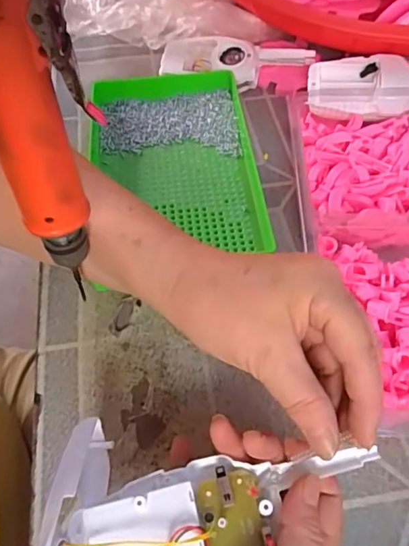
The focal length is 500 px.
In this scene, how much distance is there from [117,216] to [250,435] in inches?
5.59

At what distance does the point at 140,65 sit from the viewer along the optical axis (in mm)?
612

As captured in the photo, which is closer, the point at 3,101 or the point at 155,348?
the point at 3,101

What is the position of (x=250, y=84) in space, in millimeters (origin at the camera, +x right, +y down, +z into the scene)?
(51, -207, 535)

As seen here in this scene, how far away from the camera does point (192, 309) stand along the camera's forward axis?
0.830 feet

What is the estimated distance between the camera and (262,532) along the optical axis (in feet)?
0.858

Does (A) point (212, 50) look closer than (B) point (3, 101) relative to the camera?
No

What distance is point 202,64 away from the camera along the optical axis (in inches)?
20.86

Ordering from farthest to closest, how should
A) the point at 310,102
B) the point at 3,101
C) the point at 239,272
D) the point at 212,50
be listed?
the point at 212,50 → the point at 310,102 → the point at 239,272 → the point at 3,101

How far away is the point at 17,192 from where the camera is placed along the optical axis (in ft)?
0.747

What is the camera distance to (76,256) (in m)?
0.284

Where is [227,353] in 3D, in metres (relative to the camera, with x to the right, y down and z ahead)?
(0.012, 0.040, 0.250)

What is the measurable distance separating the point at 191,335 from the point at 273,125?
0.335 metres

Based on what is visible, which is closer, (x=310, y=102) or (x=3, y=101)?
(x=3, y=101)

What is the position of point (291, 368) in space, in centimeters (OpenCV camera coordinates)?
(4.2, 4.5, 24.2)

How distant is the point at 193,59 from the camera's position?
1.769ft

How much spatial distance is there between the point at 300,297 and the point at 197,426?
0.146 m

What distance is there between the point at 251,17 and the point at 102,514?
1.662 feet

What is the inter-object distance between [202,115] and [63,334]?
26.4cm

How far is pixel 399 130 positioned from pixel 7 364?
0.427 meters

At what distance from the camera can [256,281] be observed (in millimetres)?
244

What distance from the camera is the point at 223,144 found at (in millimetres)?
487

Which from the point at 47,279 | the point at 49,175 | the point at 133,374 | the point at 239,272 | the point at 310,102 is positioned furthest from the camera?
the point at 310,102
